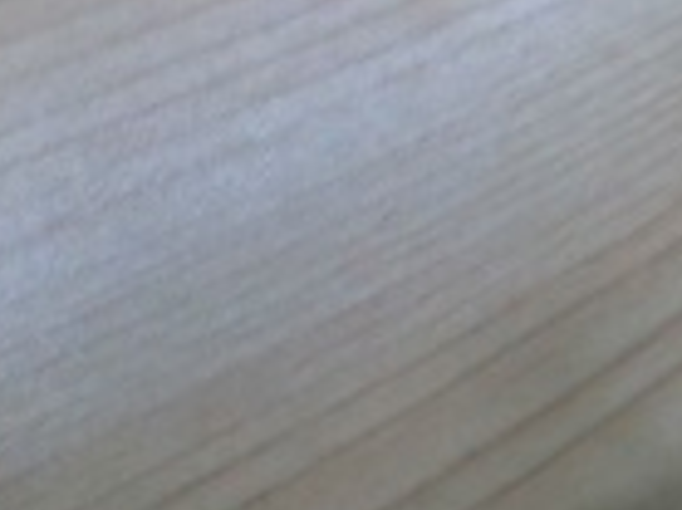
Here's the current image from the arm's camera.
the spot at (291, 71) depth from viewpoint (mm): 121
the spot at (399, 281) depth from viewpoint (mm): 114
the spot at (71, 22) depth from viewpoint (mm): 118
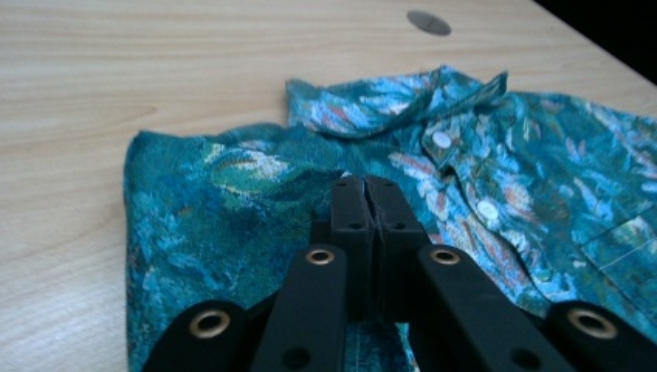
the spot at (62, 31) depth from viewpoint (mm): 206
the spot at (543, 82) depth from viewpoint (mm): 327
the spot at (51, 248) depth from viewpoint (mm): 129
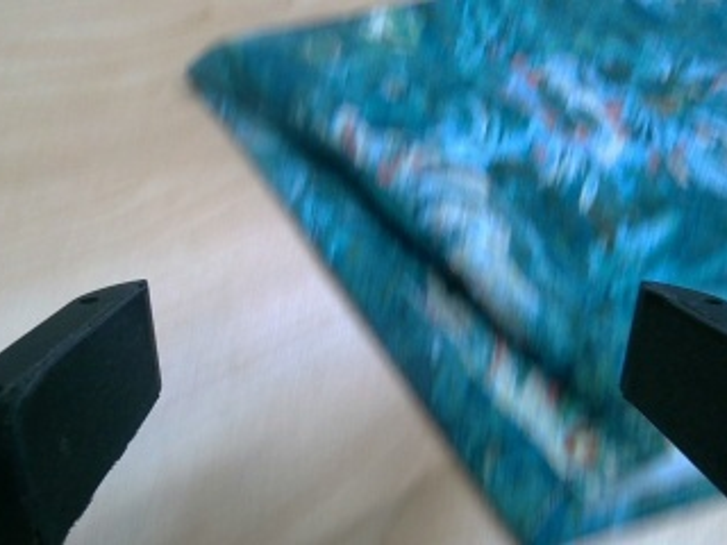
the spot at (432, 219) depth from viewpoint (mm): 156
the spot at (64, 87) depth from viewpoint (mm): 181
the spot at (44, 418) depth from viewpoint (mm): 59
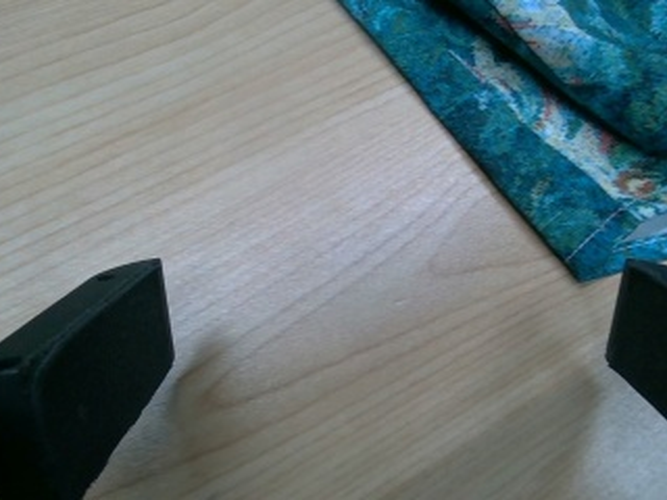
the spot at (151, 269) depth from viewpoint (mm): 81
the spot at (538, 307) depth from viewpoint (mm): 105
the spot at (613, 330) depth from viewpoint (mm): 87
